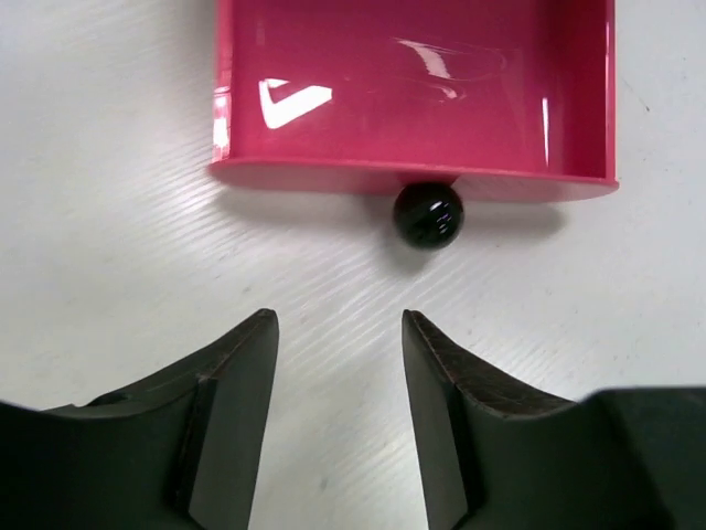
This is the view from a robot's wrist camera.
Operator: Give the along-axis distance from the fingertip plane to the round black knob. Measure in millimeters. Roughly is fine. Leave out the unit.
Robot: 43
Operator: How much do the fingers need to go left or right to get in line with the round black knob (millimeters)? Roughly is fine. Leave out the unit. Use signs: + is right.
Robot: 34
